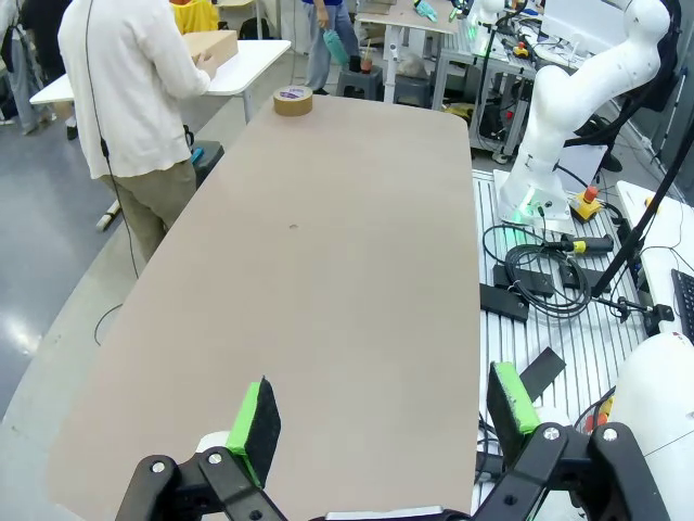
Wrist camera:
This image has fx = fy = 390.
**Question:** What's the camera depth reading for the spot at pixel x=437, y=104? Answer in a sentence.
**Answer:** It's roughly 226.6 centimeters from the lens.

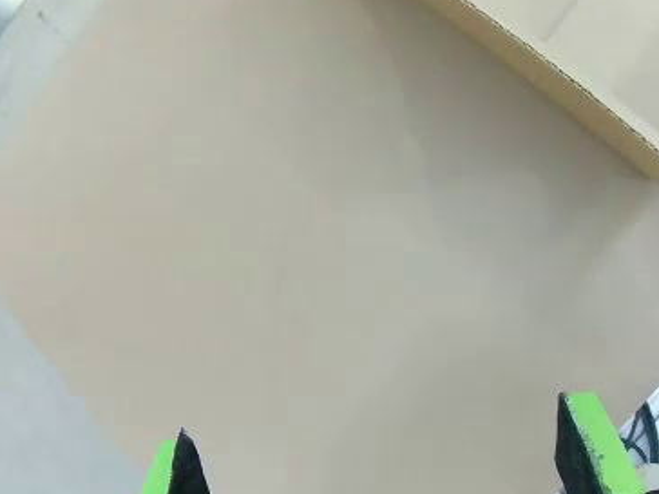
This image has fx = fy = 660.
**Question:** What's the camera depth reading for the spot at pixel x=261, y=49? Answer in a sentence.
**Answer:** It's roughly 54.5 centimeters from the lens.

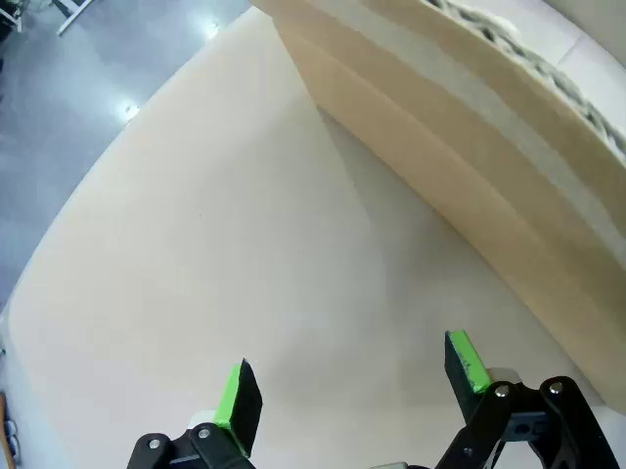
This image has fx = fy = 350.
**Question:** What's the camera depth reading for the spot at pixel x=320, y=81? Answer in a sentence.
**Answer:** It's roughly 21.3 centimeters from the lens.

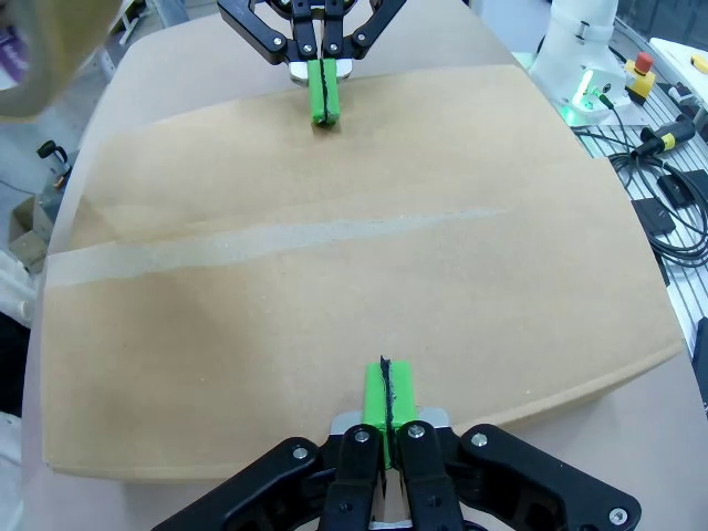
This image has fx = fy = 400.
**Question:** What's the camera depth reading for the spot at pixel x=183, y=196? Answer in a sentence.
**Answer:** It's roughly 22.6 centimeters from the lens.

